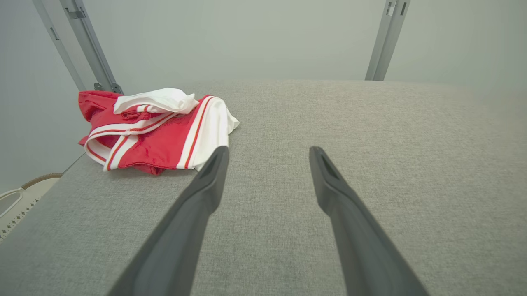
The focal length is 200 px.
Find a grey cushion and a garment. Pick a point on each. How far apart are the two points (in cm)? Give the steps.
Grey cushion: at (423, 143), depth: about 24.9 cm
Garment: at (152, 142), depth: about 23.8 cm
Difference in the image plane: about 33.5 cm
Depth difference = 24.9 - 23.8 = 1.1 cm
Distance = sqrt(difference in the image plane^2 + depth difference^2) = sqrt(33.5^2 + 1.1^2) = 33.5 cm
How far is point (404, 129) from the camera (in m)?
0.27
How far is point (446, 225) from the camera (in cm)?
17.3
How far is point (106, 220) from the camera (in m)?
0.19
